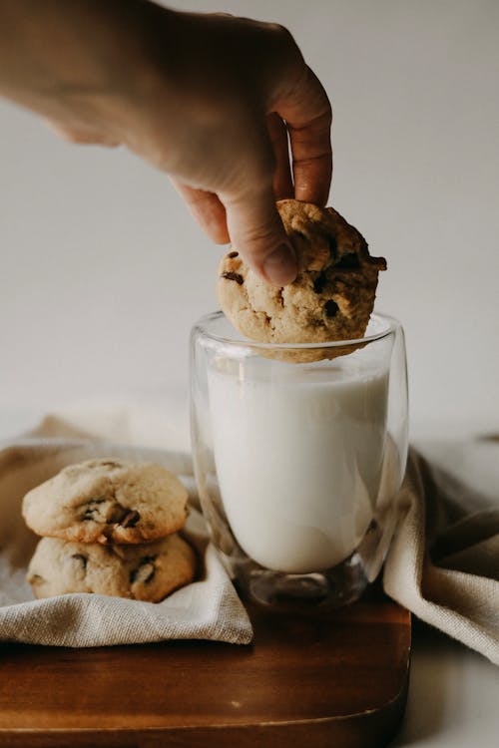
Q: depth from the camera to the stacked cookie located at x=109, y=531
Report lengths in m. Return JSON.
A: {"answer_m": 0.457}
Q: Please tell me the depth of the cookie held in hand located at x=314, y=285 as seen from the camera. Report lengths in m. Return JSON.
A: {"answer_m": 0.416}
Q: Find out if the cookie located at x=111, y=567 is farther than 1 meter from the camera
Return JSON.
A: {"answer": false}
